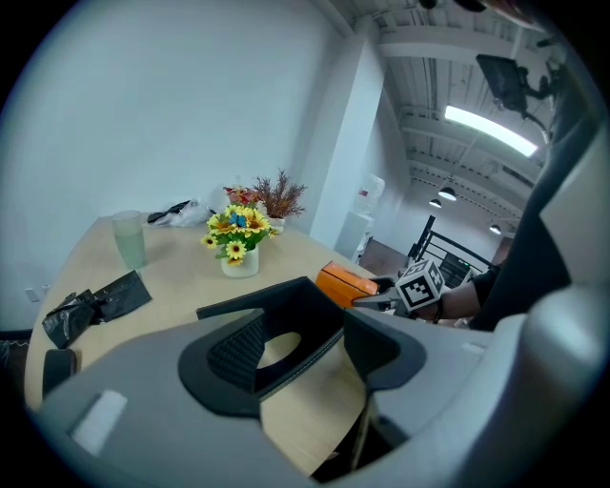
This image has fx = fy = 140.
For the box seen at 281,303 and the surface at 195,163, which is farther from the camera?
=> surface at 195,163
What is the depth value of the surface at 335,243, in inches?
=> 62.7
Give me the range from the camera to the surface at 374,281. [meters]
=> 0.377
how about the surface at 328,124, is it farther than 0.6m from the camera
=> Yes.
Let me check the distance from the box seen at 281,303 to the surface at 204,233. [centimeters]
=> 45.4
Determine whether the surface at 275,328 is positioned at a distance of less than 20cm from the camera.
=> No.
